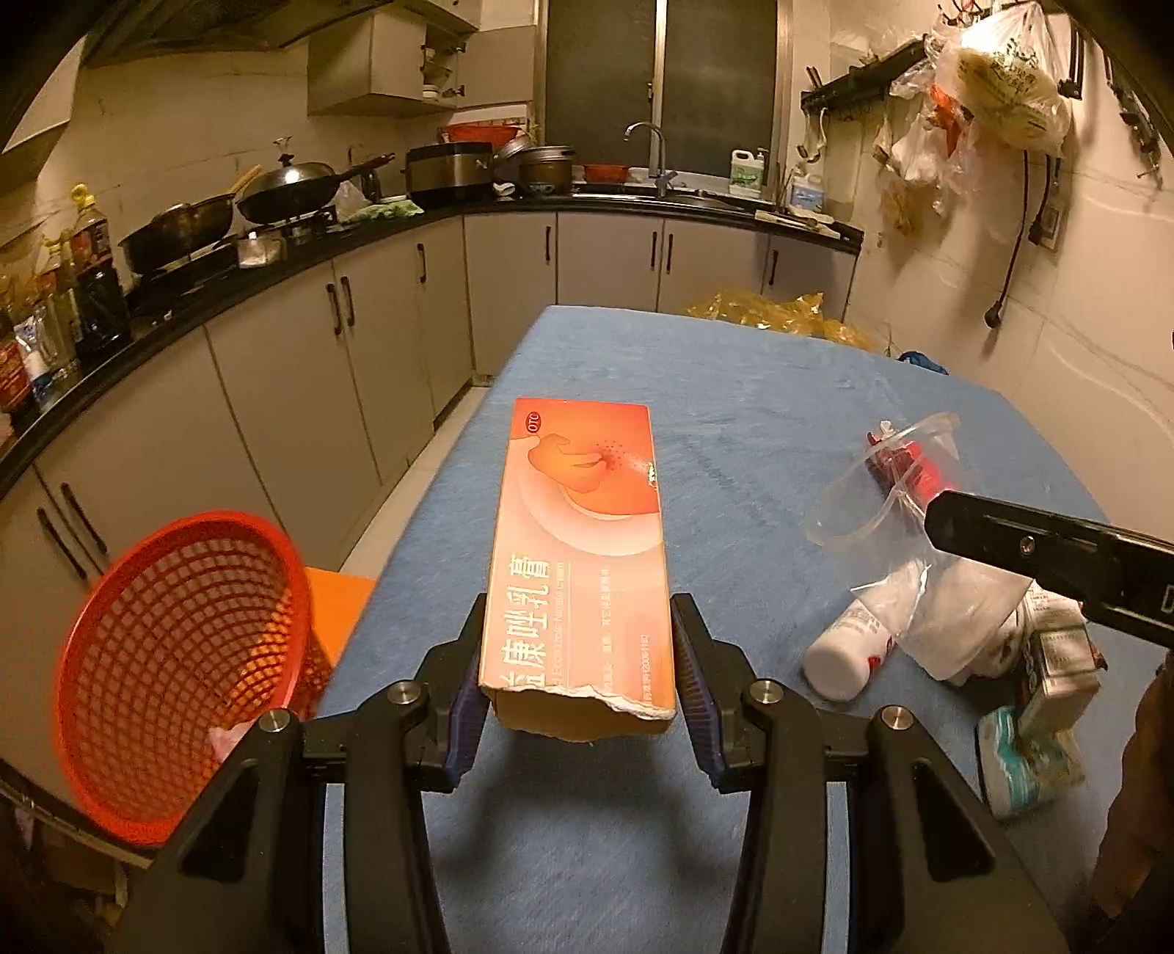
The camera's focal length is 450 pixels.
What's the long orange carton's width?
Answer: 45 millimetres
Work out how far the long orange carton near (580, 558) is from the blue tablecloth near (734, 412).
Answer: 254 millimetres
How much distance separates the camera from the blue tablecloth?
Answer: 326 millimetres
